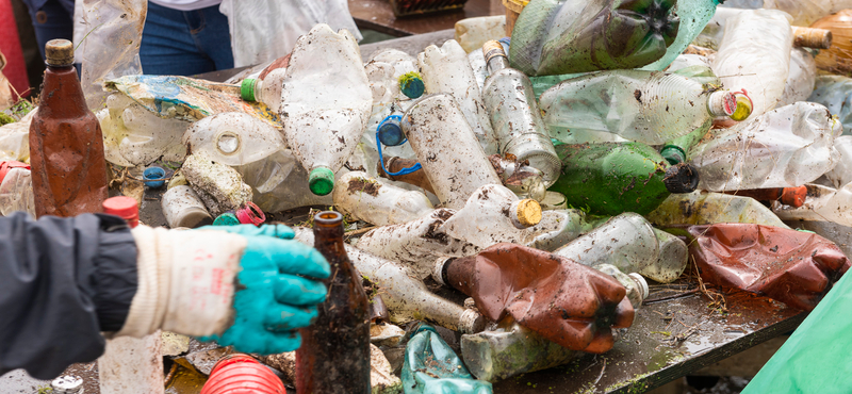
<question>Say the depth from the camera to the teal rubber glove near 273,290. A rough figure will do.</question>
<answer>Maybe 75 cm.</answer>
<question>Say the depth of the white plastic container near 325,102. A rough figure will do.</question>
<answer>Maybe 121 cm.</answer>
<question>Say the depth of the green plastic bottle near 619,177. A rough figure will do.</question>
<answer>Maybe 115 cm.</answer>
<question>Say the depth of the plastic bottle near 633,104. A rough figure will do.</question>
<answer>Maybe 126 cm.</answer>
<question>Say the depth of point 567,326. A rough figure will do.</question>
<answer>Maybe 90 cm.</answer>
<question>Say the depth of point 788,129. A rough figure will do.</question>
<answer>Maybe 123 cm.</answer>
